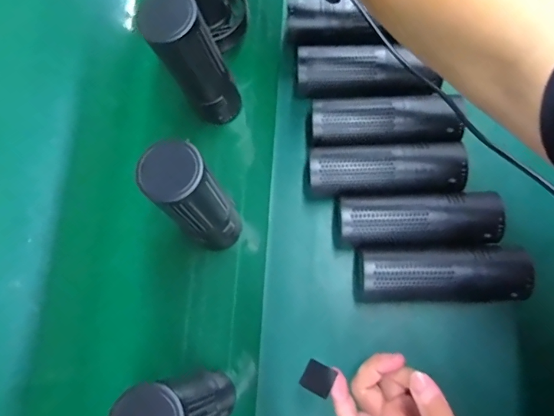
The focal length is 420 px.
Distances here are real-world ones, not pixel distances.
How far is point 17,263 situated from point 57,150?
0.147 m

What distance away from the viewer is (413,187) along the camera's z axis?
0.427 metres

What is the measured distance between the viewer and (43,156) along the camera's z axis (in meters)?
0.554

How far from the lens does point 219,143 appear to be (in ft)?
1.721

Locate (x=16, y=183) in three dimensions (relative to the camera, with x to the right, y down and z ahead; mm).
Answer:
(-312, -30, 535)

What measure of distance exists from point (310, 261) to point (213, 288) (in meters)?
0.112

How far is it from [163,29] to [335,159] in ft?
0.656

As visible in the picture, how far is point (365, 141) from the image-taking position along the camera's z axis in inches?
17.55

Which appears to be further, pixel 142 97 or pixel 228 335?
pixel 142 97

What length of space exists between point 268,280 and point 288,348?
0.074 meters

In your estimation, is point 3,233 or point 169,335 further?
point 3,233

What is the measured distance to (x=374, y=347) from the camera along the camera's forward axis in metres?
0.426

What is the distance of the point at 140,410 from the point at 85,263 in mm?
230

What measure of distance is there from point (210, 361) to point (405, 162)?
294 millimetres

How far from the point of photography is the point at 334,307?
1.457 ft

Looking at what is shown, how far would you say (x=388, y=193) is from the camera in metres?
0.427

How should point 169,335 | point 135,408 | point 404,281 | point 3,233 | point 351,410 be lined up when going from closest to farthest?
point 135,408 < point 351,410 < point 404,281 < point 169,335 < point 3,233

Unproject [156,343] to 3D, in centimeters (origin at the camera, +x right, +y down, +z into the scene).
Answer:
(-12.7, 14.3, 45.9)

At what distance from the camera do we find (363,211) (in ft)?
1.369

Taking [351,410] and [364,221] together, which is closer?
[351,410]

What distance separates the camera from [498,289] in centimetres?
39.5

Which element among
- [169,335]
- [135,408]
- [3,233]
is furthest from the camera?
[3,233]

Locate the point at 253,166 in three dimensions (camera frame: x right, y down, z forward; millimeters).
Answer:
(-30, -54, 558)
